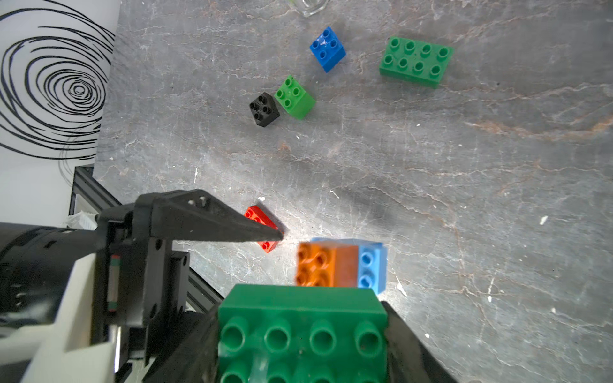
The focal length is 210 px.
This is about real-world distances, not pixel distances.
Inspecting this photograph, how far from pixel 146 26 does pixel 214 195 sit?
34.8 cm

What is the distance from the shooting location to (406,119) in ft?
0.817

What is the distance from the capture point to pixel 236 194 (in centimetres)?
35.6

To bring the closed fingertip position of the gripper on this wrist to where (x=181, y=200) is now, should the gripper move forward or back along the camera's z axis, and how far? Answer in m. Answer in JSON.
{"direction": "forward", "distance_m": 0.050}

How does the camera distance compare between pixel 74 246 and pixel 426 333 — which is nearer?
pixel 74 246

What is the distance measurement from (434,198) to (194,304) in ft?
1.438

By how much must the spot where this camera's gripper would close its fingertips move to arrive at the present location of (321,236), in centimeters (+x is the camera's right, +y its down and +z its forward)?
(2.8, 0.9, 20.5)

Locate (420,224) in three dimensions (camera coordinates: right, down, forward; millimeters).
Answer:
(140, 37, 250)

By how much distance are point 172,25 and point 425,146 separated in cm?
46.9

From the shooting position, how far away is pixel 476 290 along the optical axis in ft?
0.759

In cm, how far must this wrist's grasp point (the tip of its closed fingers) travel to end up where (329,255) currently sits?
5.5

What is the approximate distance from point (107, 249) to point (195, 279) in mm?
331

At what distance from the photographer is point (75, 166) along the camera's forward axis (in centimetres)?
55.6

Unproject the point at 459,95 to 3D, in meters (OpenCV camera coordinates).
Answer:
(0.170, -0.094, 0.227)

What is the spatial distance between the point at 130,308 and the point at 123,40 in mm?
566

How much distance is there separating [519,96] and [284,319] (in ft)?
0.937

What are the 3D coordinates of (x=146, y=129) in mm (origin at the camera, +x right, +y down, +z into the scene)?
(-315, -118, 439)

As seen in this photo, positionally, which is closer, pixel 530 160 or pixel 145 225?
pixel 145 225

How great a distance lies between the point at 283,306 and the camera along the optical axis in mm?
83

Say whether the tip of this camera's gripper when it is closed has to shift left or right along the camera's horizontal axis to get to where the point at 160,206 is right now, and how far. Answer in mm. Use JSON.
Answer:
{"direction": "left", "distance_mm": 77}

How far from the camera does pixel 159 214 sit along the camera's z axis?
0.383ft

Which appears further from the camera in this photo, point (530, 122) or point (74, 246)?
point (530, 122)

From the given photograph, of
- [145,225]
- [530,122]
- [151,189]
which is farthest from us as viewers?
[151,189]

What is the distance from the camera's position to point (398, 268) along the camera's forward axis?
262mm

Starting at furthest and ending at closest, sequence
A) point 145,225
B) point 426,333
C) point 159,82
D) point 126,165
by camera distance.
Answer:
point 126,165, point 159,82, point 426,333, point 145,225

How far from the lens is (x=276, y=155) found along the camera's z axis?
321mm

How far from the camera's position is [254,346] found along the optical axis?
0.081 m
